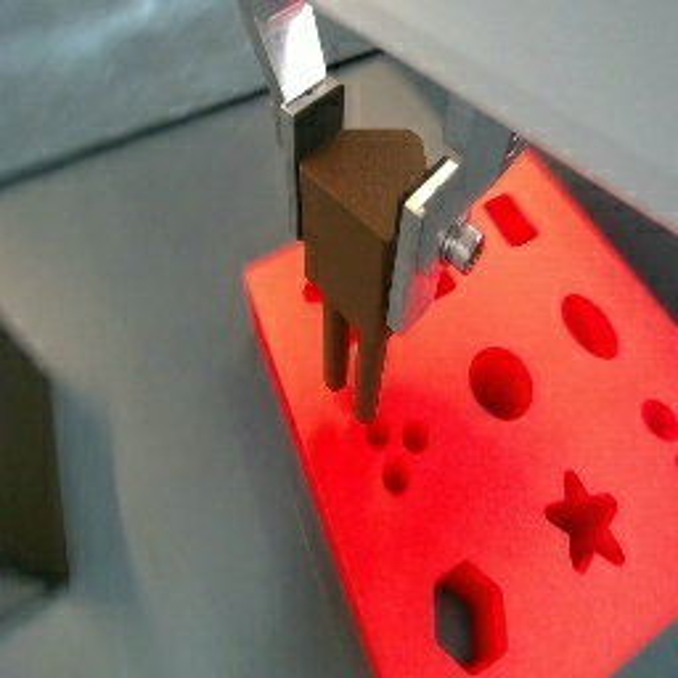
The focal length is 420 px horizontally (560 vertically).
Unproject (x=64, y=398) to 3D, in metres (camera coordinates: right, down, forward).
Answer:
(-0.185, 0.030, 0.285)

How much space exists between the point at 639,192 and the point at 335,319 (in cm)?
11.8

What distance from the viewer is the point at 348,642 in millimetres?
226

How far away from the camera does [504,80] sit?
6.6 cm

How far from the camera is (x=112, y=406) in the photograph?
283 mm

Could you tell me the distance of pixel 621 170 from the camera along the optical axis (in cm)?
6.0

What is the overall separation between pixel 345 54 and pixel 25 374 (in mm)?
371

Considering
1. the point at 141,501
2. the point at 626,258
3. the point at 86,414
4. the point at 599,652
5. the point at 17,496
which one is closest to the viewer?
the point at 599,652

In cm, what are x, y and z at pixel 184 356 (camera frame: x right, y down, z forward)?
(-10.6, 0.8, 30.0)

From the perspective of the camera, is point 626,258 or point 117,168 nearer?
point 626,258

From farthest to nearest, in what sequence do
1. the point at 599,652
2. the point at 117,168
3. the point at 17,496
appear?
1. the point at 117,168
2. the point at 17,496
3. the point at 599,652

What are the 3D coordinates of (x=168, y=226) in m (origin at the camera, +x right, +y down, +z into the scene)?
(-0.138, -0.073, 0.351)

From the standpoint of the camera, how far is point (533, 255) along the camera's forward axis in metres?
0.275

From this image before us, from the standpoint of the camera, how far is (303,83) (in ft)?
0.420

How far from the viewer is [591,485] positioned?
211mm

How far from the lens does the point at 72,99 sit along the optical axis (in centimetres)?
37.4

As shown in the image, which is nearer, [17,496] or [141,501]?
[17,496]

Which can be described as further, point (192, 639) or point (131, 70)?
point (131, 70)

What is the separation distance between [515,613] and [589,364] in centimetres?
11.9

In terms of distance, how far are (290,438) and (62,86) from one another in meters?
0.323

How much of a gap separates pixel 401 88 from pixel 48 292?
357mm

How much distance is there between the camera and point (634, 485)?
211 mm
